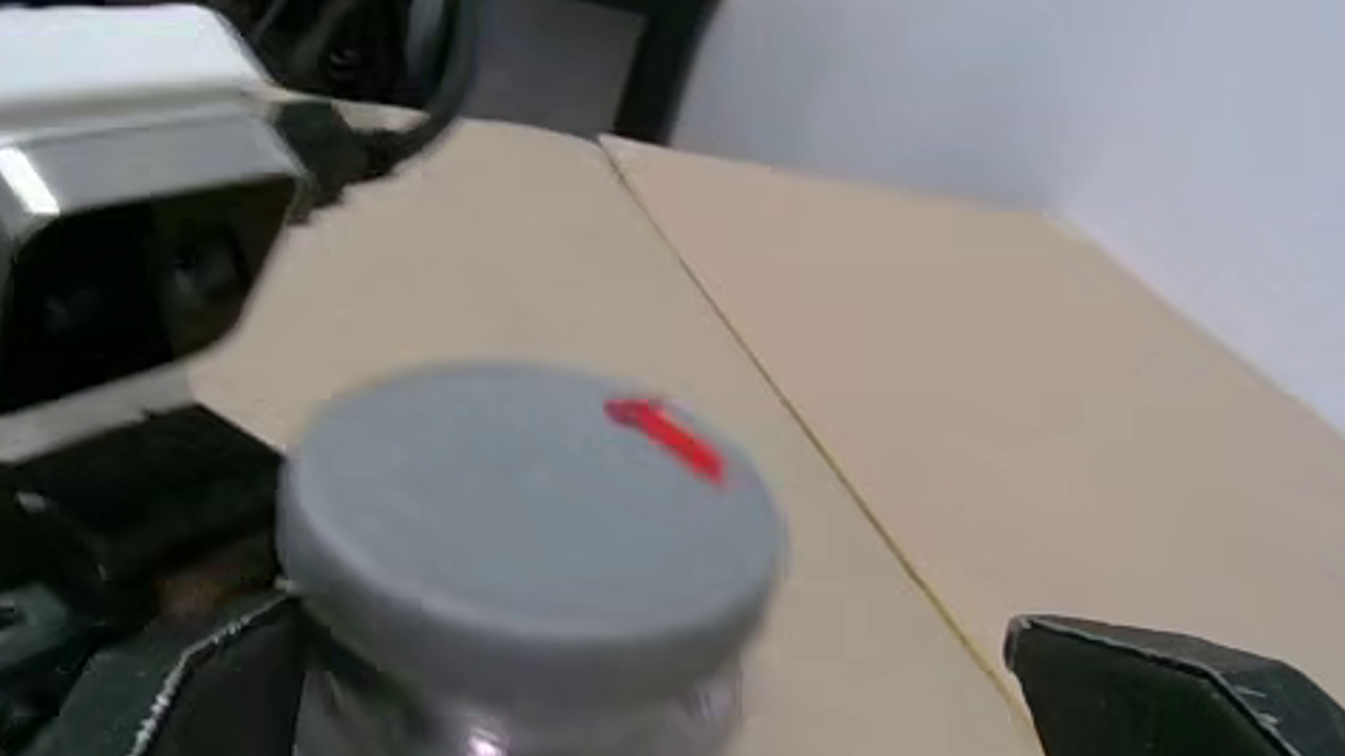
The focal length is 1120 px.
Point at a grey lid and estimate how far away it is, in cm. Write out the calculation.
Position in the image: (519, 542)
Edge pixels: (282, 515), (778, 560)
Span in pixels = sqrt((778 - 282)^2 + (560 - 515)^2) = 498 px
True span: about 4.5 cm
Distance = focal length * true span / span in pixels = 1120 * 4.5 / 498 = 10.1 cm
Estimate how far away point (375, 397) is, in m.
0.114
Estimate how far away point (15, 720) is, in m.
0.141
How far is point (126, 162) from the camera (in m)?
0.124
